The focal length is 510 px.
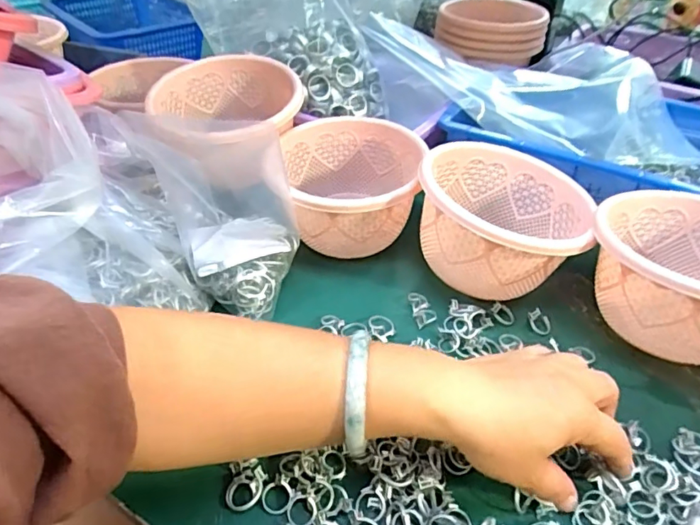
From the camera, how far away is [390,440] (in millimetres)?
332

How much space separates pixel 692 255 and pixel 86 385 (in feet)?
1.54

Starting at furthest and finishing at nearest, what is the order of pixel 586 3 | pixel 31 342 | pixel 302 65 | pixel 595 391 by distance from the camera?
pixel 586 3, pixel 302 65, pixel 595 391, pixel 31 342

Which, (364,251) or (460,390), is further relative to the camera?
(364,251)

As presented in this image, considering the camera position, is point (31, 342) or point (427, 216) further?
point (427, 216)

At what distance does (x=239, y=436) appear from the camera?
0.879 feet

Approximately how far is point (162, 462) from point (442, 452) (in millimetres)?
172

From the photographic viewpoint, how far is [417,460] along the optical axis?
0.32m

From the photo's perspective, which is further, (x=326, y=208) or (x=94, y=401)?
(x=326, y=208)

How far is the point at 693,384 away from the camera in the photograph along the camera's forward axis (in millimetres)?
384

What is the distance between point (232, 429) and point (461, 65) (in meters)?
0.54

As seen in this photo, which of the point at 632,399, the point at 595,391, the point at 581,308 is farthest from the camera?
the point at 581,308

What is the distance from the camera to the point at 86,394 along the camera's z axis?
221 mm

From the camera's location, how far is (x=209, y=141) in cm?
45.8

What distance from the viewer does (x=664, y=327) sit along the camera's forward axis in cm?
36.4

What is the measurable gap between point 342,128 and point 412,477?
34.2 centimetres

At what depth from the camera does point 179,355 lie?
0.841 ft

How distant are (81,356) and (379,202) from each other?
0.26m

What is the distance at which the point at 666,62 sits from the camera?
747 millimetres

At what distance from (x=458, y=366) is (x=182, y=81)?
436 millimetres

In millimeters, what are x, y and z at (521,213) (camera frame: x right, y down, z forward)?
(165, -47, 494)

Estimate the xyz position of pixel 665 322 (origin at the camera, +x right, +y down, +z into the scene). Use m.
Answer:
(0.222, 0.042, 0.360)

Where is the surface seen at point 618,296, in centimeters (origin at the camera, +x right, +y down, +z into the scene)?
(20.2, 2.6, 38.5)
